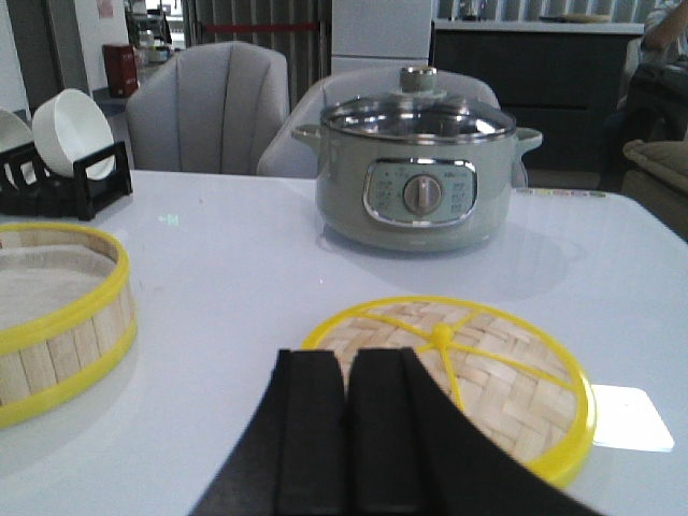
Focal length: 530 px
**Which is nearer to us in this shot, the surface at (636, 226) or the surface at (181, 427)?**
The surface at (181, 427)

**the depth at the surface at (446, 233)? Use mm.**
Roughly 586 millimetres

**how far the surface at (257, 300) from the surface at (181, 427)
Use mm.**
Roughly 176 millimetres

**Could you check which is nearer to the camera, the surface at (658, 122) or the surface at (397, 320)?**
The surface at (397, 320)

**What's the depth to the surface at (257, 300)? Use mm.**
Roughly 524 millimetres

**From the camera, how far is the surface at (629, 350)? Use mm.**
Roughly 459 millimetres

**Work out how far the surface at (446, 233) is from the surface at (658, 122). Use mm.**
Roughly 1692 millimetres

